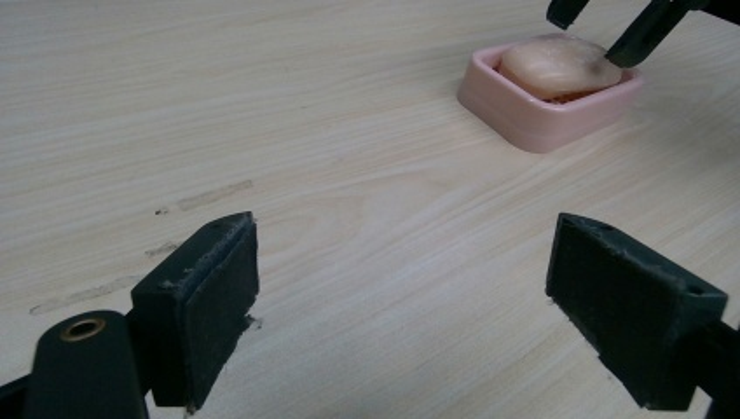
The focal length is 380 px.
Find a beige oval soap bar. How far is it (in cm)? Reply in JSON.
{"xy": [555, 65], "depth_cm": 25.8}
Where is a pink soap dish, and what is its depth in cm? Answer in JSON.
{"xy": [538, 124], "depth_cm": 25.0}
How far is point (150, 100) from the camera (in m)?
0.255
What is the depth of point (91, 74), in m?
0.268
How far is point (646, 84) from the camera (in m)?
0.346
